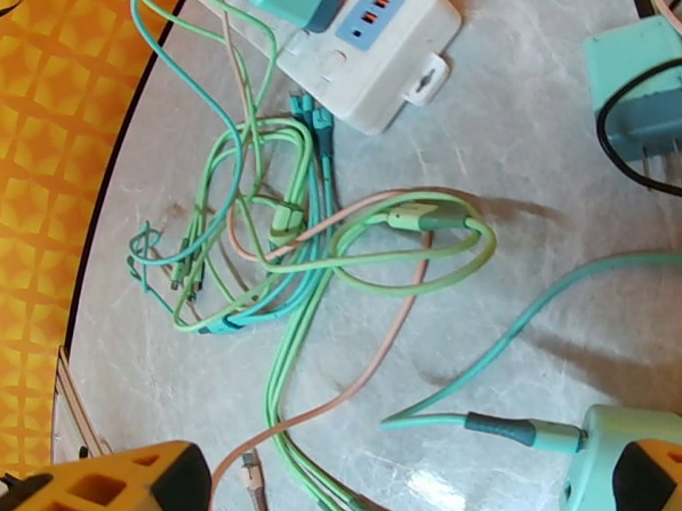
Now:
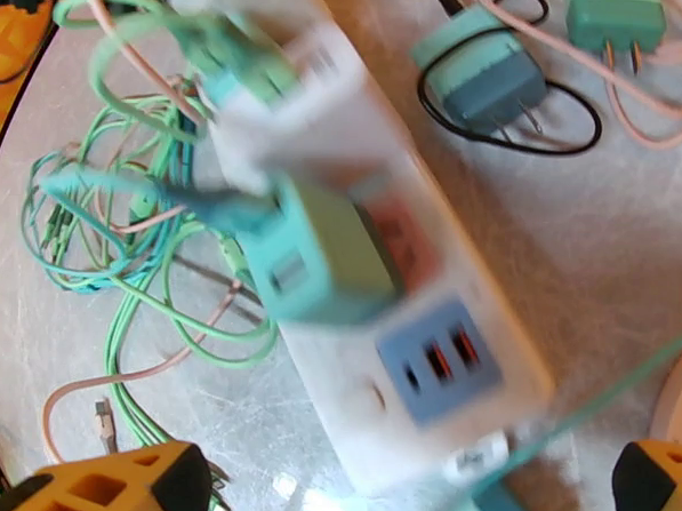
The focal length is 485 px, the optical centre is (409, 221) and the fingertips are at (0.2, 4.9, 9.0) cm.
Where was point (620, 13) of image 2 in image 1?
out of view
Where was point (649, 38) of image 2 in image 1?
out of view
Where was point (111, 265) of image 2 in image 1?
[256, 299]
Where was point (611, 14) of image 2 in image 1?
out of view
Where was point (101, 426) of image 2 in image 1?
[248, 479]
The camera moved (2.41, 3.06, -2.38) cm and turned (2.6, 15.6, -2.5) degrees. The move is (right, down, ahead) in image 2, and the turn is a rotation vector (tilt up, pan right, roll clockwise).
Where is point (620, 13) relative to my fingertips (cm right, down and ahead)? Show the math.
Match in image 1: out of view, so can't triangulate
Depth by eye ≈ 16.5 cm
Right of the camera ≈ 8.5 cm
Down from the camera ≈ -8.3 cm
From the fingertips = (right, down, depth) - fingertips = (8.5, -8.3, 16.5) - (0.2, 4.9, 9.0) = (8.3, -13.2, 7.5) cm
If I closed now, would that point be between the fingertips? no
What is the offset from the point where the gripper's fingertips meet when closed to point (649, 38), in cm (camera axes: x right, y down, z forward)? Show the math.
Match in image 1: out of view, so can't triangulate
Depth by eye ≈ 17.1 cm
Right of the camera ≈ 10.0 cm
Down from the camera ≈ -7.6 cm
From the fingertips = (right, down, depth) - fingertips = (10.0, -7.6, 17.1) - (0.2, 4.9, 9.0) = (9.8, -12.5, 8.1) cm
If I closed now, would that point be between the fingertips? no
